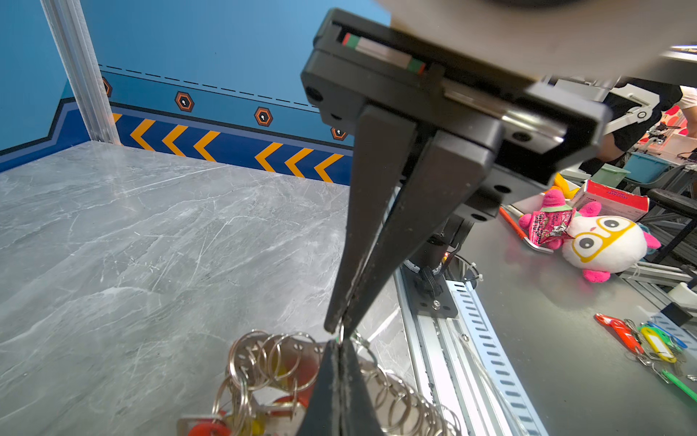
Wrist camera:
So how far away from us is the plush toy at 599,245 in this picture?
468 millimetres
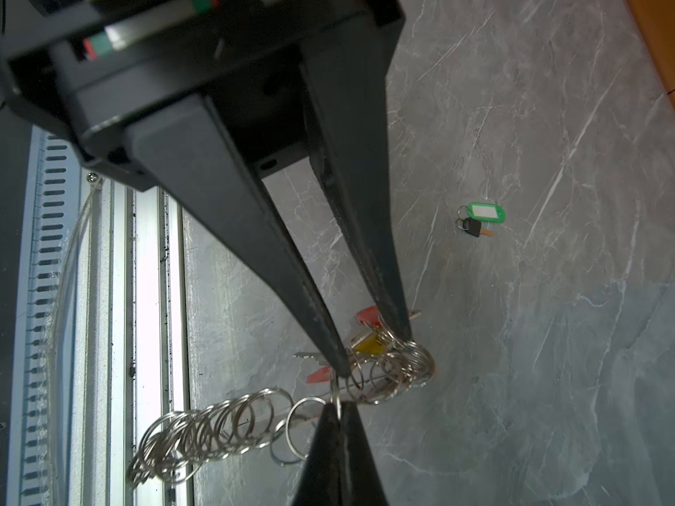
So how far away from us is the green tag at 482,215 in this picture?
356 millimetres
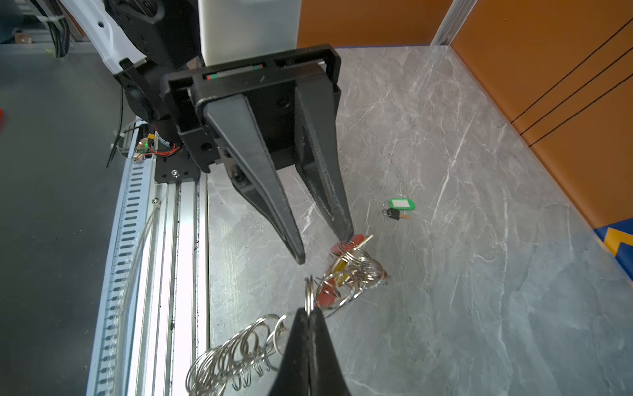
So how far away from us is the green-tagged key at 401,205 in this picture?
409 millimetres
